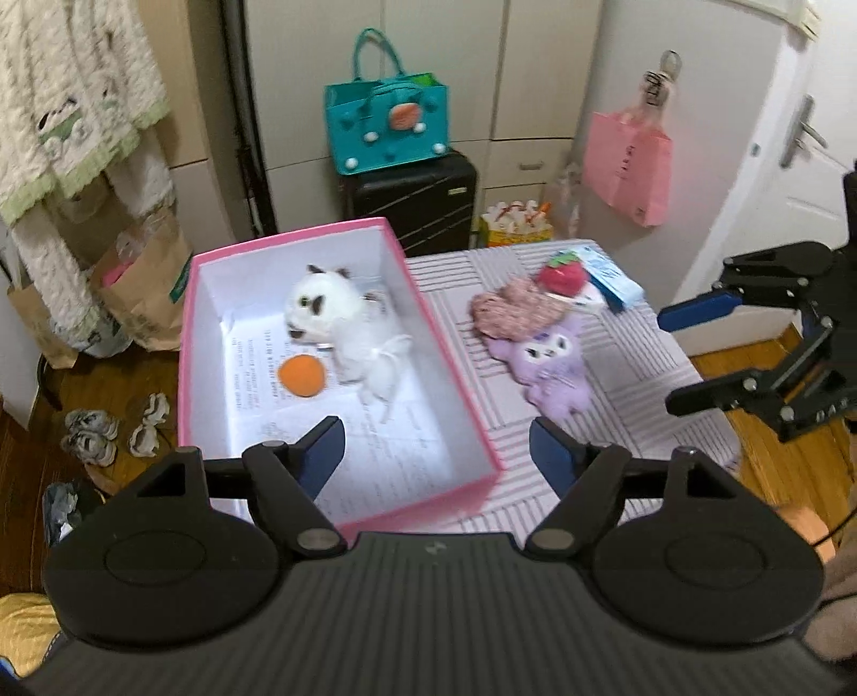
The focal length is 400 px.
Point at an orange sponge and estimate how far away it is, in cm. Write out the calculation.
Position in the image: (303, 376)
Endpoints: (287, 359), (320, 392)
Size in the image = √((320 - 287)² + (392 - 359)²) = 47 px
True size ≈ 4.4 cm
Distance = focal length × true size / size in the image = 400 × 4.4 / 47 = 37.4 cm
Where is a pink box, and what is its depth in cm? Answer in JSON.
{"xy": [452, 377], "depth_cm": 28.2}
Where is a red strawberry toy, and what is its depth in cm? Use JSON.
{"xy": [563, 276], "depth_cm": 43.6}
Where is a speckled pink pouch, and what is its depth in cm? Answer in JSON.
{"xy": [509, 316], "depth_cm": 39.5}
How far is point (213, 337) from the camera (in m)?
0.36
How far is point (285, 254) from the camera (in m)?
0.37
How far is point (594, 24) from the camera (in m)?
0.88
